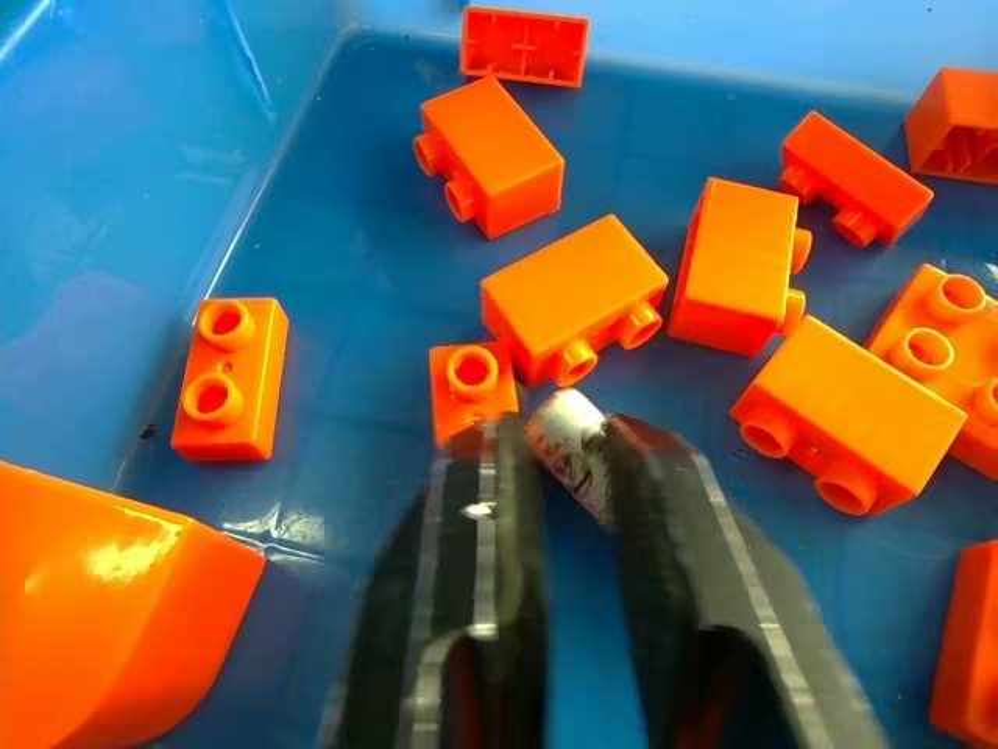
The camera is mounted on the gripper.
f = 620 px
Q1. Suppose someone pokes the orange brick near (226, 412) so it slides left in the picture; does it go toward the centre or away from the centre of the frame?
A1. away from the centre

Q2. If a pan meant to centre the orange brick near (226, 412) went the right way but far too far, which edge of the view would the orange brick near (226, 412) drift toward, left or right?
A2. right

